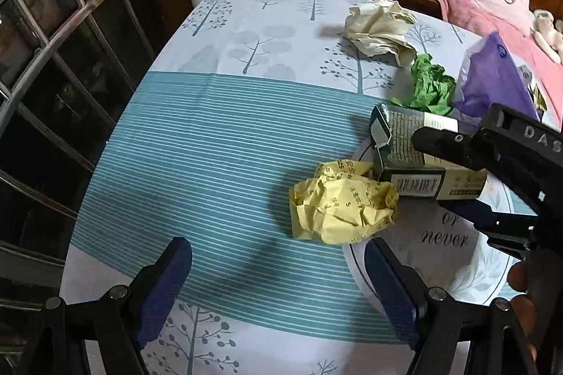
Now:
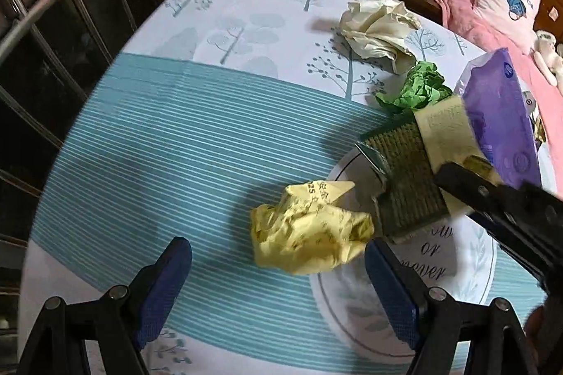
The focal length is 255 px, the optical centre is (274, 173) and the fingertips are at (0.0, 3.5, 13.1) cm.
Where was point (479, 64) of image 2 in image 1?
[476, 50]
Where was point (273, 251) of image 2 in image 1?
[309, 222]
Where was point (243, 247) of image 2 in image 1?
[280, 228]
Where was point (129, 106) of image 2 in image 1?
[161, 116]
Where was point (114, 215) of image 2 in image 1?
[157, 212]
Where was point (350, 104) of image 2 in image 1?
[363, 97]
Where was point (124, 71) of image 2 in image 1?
[153, 87]
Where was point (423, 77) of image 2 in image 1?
[428, 73]
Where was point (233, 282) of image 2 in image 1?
[272, 261]
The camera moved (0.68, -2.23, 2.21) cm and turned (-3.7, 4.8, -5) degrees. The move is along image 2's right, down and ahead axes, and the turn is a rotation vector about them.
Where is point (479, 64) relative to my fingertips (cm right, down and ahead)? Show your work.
Match in image 1: (476, 50)
Lens distortion: too large to triangulate
Depth: about 14.9 cm
Right of the camera: about 17.4 cm
Down from the camera: about -9.3 cm
From the fingertips = (right, down, depth) - fingertips = (17.4, -9.3, 14.9) - (0.0, 3.5, 13.1) = (17.4, -12.8, 1.8) cm
Between the fingers? no
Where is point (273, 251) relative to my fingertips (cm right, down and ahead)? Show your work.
Match in image 1: (309, 222)
Lens distortion: small
With the camera's turn undone = (309, 222) rotated by (3.7, -4.8, 5) degrees = (284, 207)
Shift in y = 207 - 251 = -44 px
Pixels from centre = 207 - 173 = 34 px
Depth = (focal length * move down - pixels from centre * move ahead) / shift = (255 * (-2.23) - 34 * 2.21) / (-44) = (-568.65 - 75.14) / (-44) = -643.79 / (-44) = 14.6 cm
Right of the camera: about -0.1 cm
Down from the camera: about 4.7 cm
From the fingertips = (right, down, depth) - fingertips = (-0.1, 4.7, 14.6) - (0.0, 3.5, 13.1) = (-0.1, 1.2, 1.5) cm
Between the fingers? maybe
